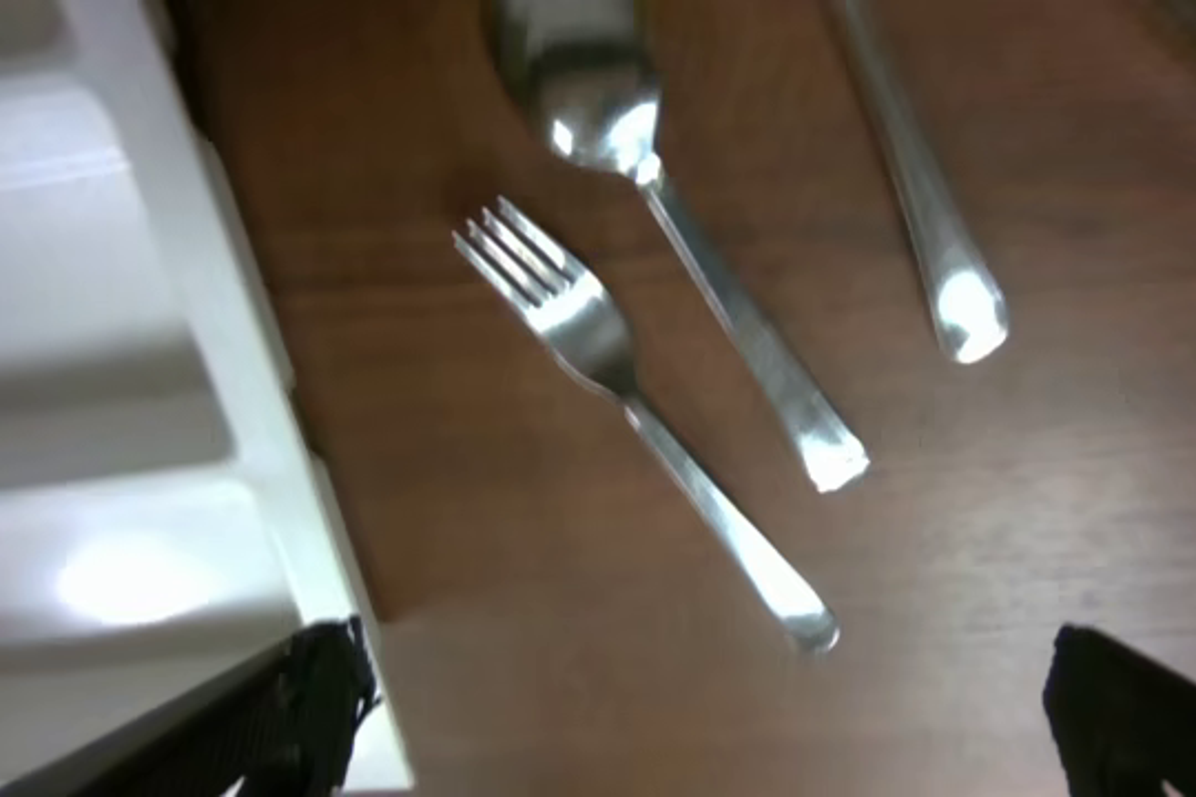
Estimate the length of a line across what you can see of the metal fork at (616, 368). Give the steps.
Actual span ≈ 19.1 cm
Endpoints: (483, 212), (836, 624)
Span in the image = √((836 - 483)² + (624 - 212)²) = 543 px
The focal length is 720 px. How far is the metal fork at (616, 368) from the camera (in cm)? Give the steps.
Depth = focal length · actual span / span in the image = 720 · 19.1 / 543 = 25.3 cm
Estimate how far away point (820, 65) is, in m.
0.21
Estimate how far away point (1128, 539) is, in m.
0.25
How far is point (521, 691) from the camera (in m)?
0.28
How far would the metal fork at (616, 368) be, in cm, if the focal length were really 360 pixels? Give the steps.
Depth = focal length · actual span / span in the image = 360 · 19.1 / 543 = 12.7 cm
